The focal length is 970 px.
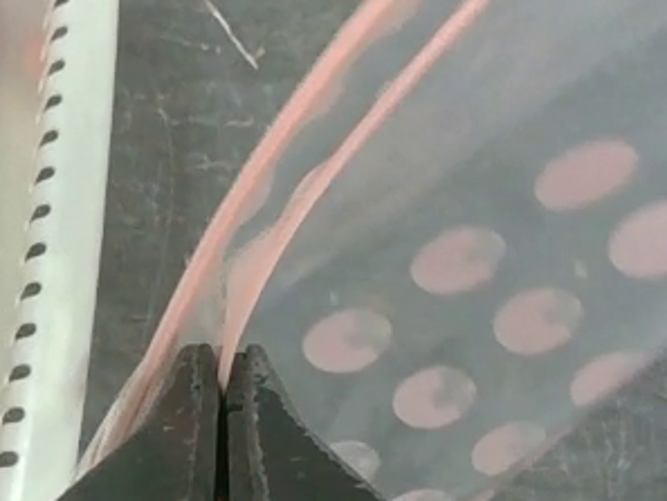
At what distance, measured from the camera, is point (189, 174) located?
0.455m

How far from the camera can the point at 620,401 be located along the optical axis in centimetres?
51.0

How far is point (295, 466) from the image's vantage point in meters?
0.096

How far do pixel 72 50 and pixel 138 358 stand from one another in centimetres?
17.0

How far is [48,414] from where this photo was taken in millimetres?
251

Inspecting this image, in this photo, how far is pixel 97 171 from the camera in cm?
27.8

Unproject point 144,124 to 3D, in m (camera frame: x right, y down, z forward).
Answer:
(-0.090, -0.059, 0.453)

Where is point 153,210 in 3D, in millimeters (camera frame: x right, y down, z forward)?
(-84, -19, 442)

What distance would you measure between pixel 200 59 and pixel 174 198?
0.076 meters

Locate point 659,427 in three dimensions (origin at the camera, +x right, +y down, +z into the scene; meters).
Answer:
(0.165, 0.091, 0.515)

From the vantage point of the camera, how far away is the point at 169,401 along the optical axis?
0.116m

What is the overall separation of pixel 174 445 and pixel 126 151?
361 mm

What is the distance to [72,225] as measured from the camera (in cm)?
27.0

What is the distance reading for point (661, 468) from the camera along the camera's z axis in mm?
508

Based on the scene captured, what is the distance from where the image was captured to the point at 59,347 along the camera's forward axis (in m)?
0.257
